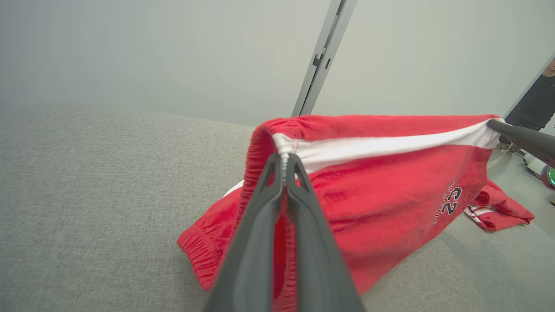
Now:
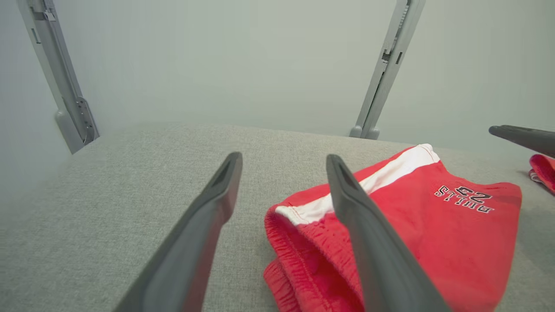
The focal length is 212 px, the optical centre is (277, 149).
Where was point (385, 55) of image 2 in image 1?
[316, 60]
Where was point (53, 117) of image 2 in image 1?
out of view
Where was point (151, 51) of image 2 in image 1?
[69, 24]
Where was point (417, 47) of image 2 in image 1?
[342, 56]
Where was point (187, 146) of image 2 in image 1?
[102, 130]
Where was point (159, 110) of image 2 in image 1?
[76, 92]
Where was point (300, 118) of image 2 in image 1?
[237, 112]
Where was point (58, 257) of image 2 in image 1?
out of view
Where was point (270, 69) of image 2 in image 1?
[207, 59]
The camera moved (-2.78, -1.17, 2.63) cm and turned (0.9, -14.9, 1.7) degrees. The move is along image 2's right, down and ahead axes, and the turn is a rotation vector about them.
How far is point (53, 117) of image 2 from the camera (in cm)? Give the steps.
In image 1: out of view, so can't triangulate
Estimated depth ~ 57.6 cm
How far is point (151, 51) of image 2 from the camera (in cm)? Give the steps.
In image 1: (69, 24)
Lens distortion: too large to triangulate
Estimated depth ~ 63.5 cm
